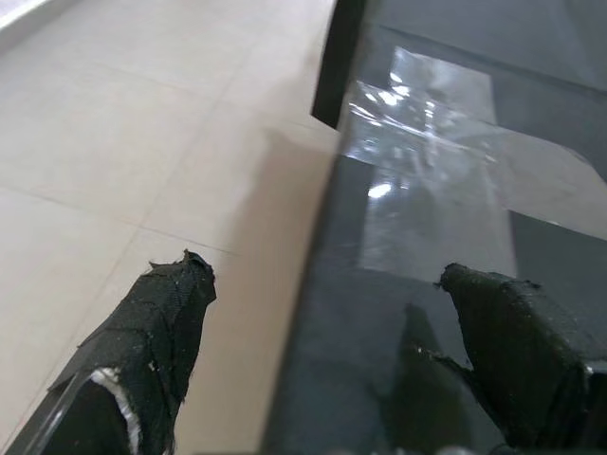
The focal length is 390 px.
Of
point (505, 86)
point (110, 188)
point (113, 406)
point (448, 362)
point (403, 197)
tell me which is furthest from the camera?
point (110, 188)

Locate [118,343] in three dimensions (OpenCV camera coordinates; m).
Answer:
(-0.031, 0.019, 0.064)

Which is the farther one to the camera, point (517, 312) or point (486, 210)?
point (486, 210)

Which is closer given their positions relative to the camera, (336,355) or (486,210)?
(336,355)

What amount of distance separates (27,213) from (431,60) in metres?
0.91

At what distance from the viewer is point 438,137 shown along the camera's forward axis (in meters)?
0.19

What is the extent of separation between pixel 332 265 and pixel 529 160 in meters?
0.13

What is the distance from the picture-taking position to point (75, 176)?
0.91 metres

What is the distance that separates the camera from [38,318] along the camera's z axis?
740 mm

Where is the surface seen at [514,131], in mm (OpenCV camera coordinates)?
(112, -53, 208)

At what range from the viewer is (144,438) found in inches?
2.59

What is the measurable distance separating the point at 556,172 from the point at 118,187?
3.027ft

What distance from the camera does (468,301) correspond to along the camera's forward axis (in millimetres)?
95

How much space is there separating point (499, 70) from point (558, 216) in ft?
0.39

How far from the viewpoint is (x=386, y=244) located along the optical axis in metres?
0.14

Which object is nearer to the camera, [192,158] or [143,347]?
[143,347]

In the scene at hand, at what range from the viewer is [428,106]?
20.6 cm

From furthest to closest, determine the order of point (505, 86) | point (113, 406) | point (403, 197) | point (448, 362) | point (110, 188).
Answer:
point (110, 188) → point (505, 86) → point (403, 197) → point (448, 362) → point (113, 406)

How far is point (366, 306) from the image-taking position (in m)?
0.12

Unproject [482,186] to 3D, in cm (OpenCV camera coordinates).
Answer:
(7.9, -2.0, 17.4)

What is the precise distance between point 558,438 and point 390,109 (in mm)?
164

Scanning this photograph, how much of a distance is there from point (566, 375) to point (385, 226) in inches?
3.54

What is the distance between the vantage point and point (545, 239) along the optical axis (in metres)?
0.16
